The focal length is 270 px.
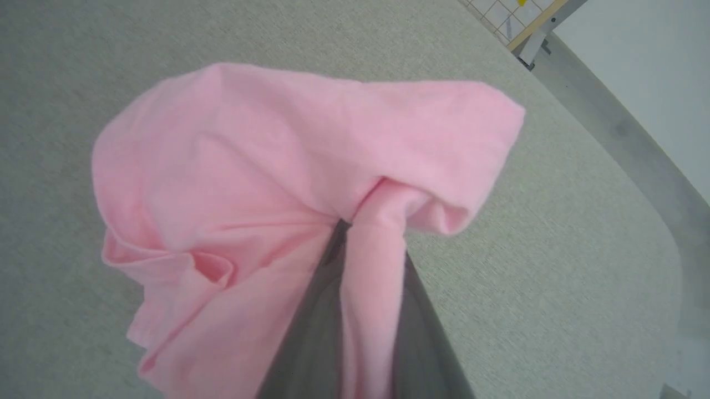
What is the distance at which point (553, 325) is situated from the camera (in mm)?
226

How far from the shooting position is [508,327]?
0.21m

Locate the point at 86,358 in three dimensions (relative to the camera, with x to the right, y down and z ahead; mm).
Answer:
(-146, 88, 140)

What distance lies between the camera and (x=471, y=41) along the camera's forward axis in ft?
0.86

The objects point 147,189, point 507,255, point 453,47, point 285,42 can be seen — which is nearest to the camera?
point 147,189

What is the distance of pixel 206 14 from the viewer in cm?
18.3

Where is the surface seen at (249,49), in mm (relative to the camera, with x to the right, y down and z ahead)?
(-74, -104, 187)

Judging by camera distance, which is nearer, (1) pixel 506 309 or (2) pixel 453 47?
(1) pixel 506 309

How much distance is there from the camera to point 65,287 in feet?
0.46

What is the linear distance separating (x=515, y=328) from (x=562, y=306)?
0.195 ft

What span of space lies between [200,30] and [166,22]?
21 millimetres

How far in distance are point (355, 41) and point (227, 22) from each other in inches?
3.72

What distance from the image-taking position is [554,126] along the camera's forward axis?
0.28m

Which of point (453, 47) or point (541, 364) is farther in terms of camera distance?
point (453, 47)

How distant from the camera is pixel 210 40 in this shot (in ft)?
0.59

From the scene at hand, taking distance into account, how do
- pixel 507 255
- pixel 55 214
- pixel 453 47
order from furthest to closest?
pixel 453 47
pixel 507 255
pixel 55 214

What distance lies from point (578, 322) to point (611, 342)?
5.2 cm

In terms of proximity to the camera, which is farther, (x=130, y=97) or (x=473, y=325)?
(x=473, y=325)

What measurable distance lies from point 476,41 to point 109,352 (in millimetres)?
370

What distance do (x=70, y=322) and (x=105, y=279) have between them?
29 millimetres

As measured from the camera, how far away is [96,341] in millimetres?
142

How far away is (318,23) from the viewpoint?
0.21 m

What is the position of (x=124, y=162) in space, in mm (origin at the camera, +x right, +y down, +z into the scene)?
(-106, -16, 122)
